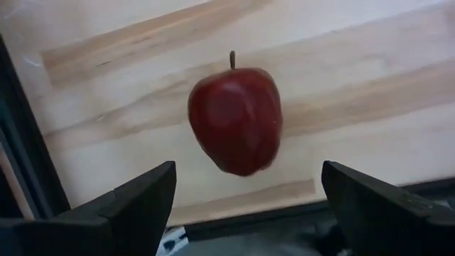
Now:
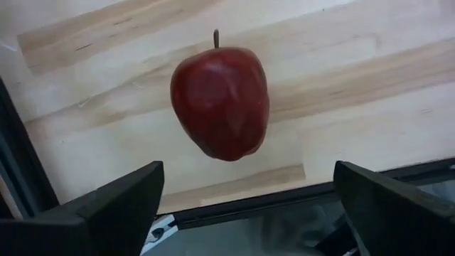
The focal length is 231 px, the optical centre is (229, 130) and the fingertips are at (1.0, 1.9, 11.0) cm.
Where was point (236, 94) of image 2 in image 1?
[252, 113]
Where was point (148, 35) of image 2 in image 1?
[167, 54]
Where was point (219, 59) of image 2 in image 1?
[236, 80]
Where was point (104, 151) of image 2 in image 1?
[118, 163]
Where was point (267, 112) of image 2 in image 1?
[281, 129]
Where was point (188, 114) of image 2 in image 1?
[205, 131]
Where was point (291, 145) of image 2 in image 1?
[303, 160]
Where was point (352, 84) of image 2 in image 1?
[361, 102]
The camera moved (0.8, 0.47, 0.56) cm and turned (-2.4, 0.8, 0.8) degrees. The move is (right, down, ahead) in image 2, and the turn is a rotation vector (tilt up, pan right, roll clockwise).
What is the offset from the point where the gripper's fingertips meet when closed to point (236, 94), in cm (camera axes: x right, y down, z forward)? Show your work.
Same point in image 1: (252, 113)
Lens distortion: small
Corrected for the turn = (252, 113) rotated by (2.4, -0.8, -0.8) degrees = (249, 103)
Shift in x = 249 - 236 = 13 px
Pixels from centre = 249 - 229 = 20 px
Depth = (focal length * move right - pixels from centre * move ahead) / shift = (231 * 0.8 - 20 * 0.56) / 13 = (184.8 - 11.2) / 13 = 173.6 / 13 = 13.4 cm
Right of the camera = (x - centre x) * depth / focal length = (236 - 229) * 13.4 / 231 = 0.4 cm
Down from the camera = (y - centre y) * depth / focal length = (94 - 130) * 13.4 / 231 = -2.1 cm
From the fingertips = (right, down, depth) - fingertips = (0.4, -2.1, 13.4) - (1.0, 1.9, 11.0) = (-0.6, -4.0, 2.4) cm
Is that point where the fingertips would close? no
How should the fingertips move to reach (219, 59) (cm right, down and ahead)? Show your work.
Same point in image 1: (236, 80)
Lens distortion: small
Corrected for the turn = (236, 80) rotated by (2.4, -0.8, -0.8) degrees = (232, 70)
Shift in x = 232 - 219 = 13 px
Pixels from centre = 232 - 229 = 3 px
Depth = (focal length * move right - pixels from centre * move ahead) / shift = (231 * 0.8 - 3 * 0.56) / 13 = (184.8 - 1.68) / 13 = 183.12 / 13 = 14.1 cm
Right of the camera = (x - centre x) * depth / focal length = (219 - 229) * 14.1 / 231 = -0.6 cm
Down from the camera = (y - centre y) * depth / focal length = (59 - 130) * 14.1 / 231 = -4.3 cm
From the fingertips = (right, down, depth) - fingertips = (-0.6, -4.3, 14.1) - (1.0, 1.9, 11.0) = (-1.6, -6.2, 3.1) cm
Is that point where the fingertips would close? no
